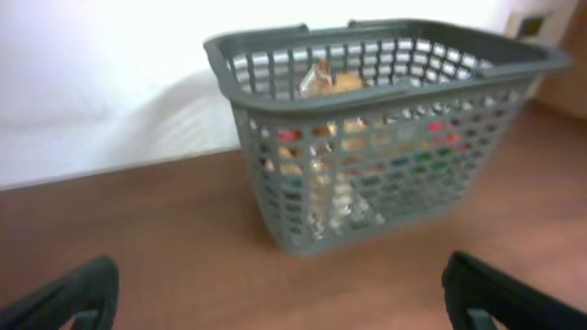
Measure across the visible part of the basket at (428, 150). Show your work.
Physical span ~ 36.1 cm
Opposite edges: (377, 21), (434, 216)
Span in the image = sqrt((434 - 377)**2 + (216 - 21)**2) = 203 px
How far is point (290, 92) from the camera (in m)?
0.55
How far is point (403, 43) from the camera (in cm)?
57.9
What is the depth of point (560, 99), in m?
0.89
